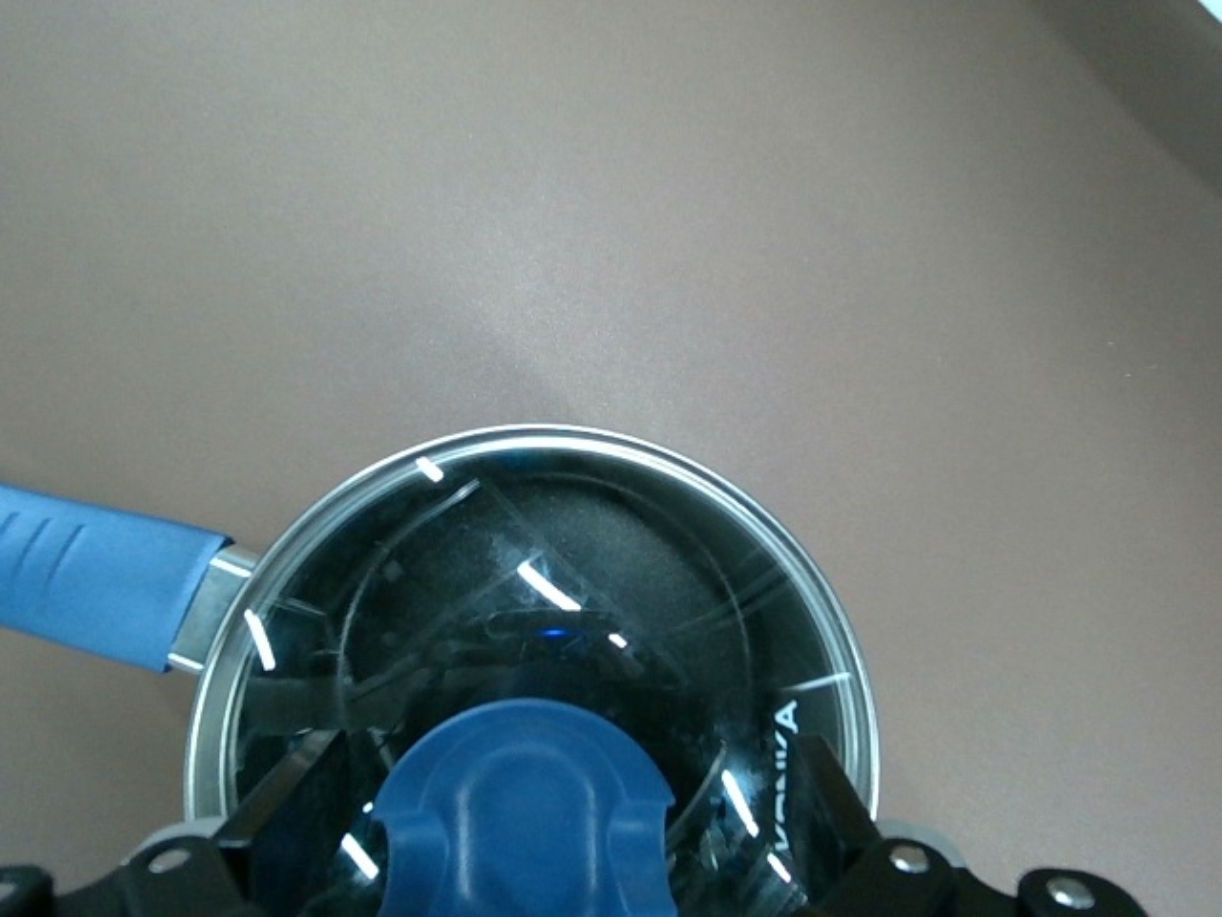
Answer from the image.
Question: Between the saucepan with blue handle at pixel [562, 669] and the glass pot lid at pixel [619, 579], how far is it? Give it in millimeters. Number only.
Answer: 31

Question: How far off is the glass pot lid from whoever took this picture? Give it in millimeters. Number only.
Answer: 219

